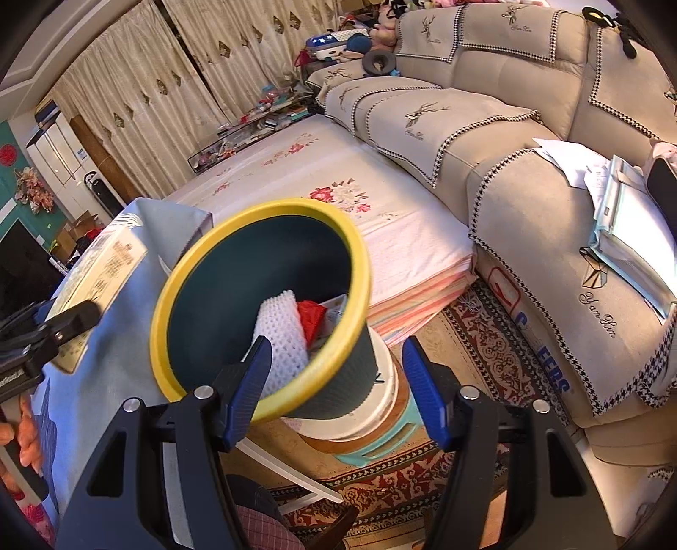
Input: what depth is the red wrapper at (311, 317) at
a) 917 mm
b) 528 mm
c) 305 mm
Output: c) 305 mm
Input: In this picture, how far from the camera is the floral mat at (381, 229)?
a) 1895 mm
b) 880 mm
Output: b) 880 mm
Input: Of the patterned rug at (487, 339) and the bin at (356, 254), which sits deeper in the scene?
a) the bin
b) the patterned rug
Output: b) the patterned rug
